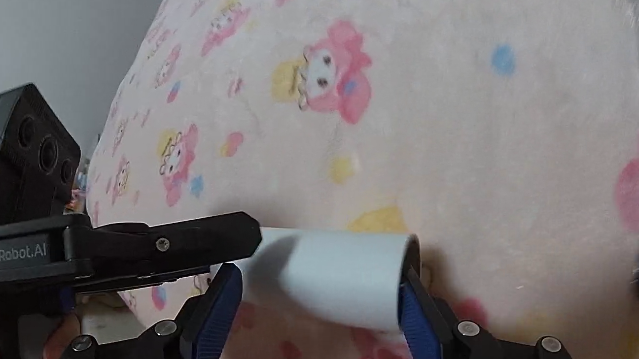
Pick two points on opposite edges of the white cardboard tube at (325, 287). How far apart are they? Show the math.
Physical span ≈ 3.7 cm
Edge pixels: (324, 319), (329, 230)
Span in pixels = √((329 − 324)² + (319 − 230)²) = 89 px
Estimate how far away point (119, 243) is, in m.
0.082
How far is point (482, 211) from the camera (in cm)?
12.5
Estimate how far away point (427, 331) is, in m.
0.076
